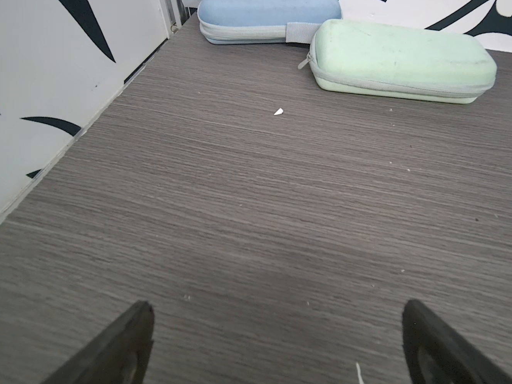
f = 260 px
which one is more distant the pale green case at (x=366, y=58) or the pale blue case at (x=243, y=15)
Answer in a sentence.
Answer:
Out of the pale green case at (x=366, y=58) and the pale blue case at (x=243, y=15), the one further from the camera is the pale blue case.
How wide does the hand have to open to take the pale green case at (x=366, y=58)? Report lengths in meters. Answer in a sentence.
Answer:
The width of the pale green case at (x=366, y=58) is 0.071 meters.
